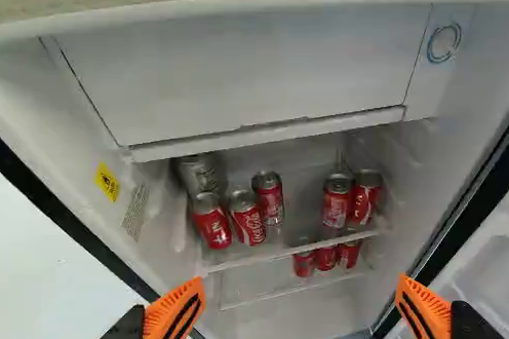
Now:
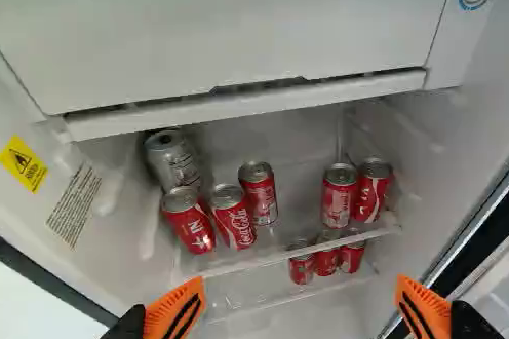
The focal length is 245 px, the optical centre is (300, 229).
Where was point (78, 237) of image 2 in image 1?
[139, 235]
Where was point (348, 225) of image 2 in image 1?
[344, 226]
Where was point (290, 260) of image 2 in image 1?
[295, 255]
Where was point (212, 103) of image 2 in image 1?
[239, 135]
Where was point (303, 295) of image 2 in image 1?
[305, 286]
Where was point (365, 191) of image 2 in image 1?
[359, 198]
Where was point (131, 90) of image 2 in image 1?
[183, 129]
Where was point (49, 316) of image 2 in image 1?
[75, 304]
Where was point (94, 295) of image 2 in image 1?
[148, 278]
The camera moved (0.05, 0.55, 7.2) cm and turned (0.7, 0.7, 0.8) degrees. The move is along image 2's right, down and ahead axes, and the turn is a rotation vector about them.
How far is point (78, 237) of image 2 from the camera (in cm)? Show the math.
Match in image 1: (139, 235)
Lens distortion: small
Corrected for the turn = (139, 235) rotated by (-0.7, -0.7, -0.8) degrees = (135, 240)
Shift in x = 135 - 78 = 57 px
Pixels from centre = 135 - 300 = -165 px
Depth = (focal length × move right - pixels from centre × move ahead) / shift = (245 × 0.05 - (-165) × 7.2) / 57 = (12.25 - (-1188)) / 57 = 1200.25 / 57 = 21.1 cm
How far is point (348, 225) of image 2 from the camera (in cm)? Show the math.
Match in image 1: (344, 226)
Lens distortion: small
Corrected for the turn = (344, 226) rotated by (-0.7, -0.7, -0.8) degrees = (341, 228)
Shift in x = 341 - 348 = -7 px, too small to triangulate
Estimated depth ≈ 44.8 cm
